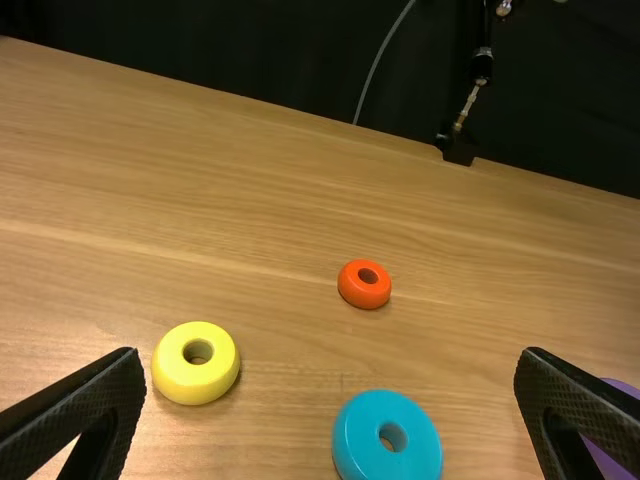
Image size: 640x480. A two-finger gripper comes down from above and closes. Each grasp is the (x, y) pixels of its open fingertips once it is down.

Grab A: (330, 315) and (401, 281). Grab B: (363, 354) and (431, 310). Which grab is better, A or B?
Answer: A

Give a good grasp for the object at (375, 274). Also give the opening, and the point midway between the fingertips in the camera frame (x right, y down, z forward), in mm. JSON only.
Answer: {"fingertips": [[326, 272], [399, 307]], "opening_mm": 65, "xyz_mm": [31, 42, 318]}

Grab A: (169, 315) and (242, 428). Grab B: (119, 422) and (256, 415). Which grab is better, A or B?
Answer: A

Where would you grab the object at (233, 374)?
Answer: [[132, 369], [255, 372]]

